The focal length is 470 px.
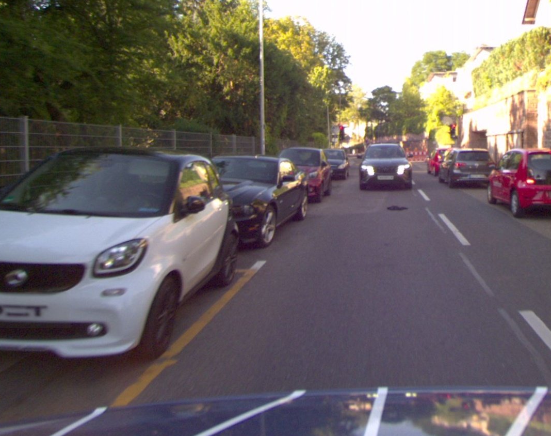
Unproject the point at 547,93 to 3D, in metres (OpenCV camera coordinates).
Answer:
(9.92, -4.43, 15.08)

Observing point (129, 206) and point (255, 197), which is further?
point (255, 197)

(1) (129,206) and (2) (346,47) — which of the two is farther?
(2) (346,47)

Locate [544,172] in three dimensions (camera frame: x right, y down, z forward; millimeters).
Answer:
(5354, -845, 8413)

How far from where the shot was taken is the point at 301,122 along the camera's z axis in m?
30.2

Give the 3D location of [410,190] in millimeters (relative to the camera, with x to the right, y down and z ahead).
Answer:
(4923, -933, 16404)

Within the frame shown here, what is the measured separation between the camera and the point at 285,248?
327 inches

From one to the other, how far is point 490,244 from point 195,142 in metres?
9.56

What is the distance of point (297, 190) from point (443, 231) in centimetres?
297

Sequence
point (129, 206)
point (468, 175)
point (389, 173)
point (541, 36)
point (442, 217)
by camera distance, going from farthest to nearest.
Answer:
point (541, 36), point (389, 173), point (468, 175), point (442, 217), point (129, 206)

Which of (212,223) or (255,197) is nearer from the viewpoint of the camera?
(212,223)

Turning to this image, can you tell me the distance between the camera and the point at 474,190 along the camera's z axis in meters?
15.8

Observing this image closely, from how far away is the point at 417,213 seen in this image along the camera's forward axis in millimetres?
10940

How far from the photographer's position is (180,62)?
21.1 m

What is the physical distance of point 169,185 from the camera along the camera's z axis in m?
4.53

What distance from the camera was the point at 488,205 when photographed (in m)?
11.9

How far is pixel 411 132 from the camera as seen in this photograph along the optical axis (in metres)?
72.3

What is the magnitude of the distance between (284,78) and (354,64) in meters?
50.8

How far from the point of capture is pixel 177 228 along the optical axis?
4.26 m

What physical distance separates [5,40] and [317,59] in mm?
53469

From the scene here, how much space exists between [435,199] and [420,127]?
5621cm

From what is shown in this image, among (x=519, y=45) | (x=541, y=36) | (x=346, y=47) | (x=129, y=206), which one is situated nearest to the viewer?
(x=129, y=206)

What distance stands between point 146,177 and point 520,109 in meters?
19.6
